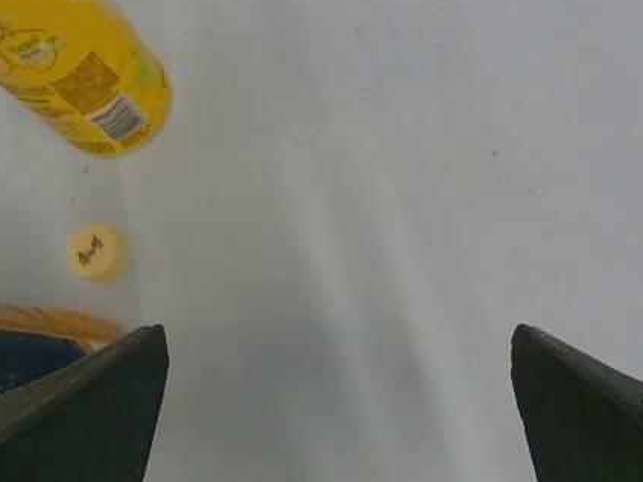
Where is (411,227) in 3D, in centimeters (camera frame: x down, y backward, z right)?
(-0.7, -30.1, 4.5)

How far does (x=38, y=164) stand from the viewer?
34.5 centimetres

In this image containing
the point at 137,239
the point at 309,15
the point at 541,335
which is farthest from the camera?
the point at 309,15

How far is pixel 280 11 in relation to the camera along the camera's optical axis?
35.0 centimetres

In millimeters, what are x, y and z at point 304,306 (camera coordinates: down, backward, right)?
(33, -298, -8)

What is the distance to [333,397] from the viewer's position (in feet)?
0.928

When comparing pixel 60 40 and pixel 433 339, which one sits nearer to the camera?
pixel 60 40

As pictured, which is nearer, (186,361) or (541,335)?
(541,335)

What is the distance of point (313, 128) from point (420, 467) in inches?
7.15

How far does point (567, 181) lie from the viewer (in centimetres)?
29.5

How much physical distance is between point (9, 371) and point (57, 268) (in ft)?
0.430

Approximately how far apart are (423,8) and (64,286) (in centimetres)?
24.9

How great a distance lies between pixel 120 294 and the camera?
315 millimetres

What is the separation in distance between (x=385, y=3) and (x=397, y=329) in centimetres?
18.4

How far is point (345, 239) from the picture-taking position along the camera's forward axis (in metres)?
0.304

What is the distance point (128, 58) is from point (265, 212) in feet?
0.324

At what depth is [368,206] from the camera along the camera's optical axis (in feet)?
1.010

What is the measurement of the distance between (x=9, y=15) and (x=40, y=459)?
199 millimetres

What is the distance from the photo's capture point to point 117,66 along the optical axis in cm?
28.5

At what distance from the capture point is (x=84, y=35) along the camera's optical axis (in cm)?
26.0

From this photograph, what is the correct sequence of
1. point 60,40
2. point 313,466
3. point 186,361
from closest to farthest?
point 60,40 → point 313,466 → point 186,361

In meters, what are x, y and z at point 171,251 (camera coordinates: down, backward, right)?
(0.006, -0.317, -0.079)

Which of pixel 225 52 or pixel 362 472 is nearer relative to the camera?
pixel 362 472
